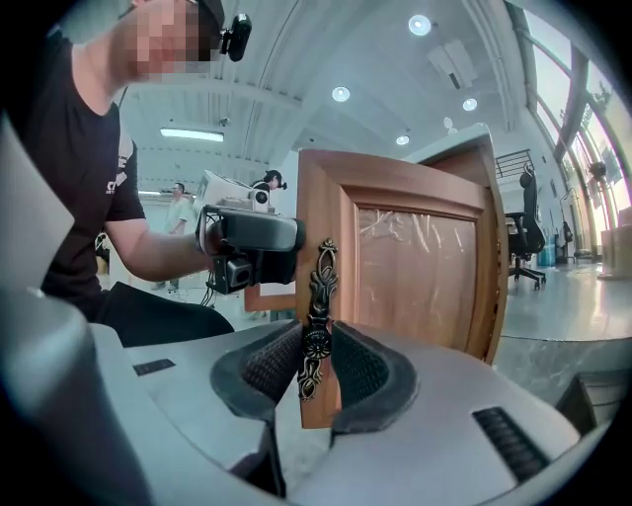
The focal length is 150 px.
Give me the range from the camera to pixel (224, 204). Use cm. About 16.2 centimetres from the camera.
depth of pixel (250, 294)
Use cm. That's 46.8 centimetres.
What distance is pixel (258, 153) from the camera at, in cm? Roughly 306.0 centimetres.
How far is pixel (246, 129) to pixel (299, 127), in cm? Looks like 110.7 centimetres.
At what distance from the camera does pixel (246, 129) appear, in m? Roughly 2.269 metres from the viewpoint.
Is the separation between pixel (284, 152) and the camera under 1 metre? No
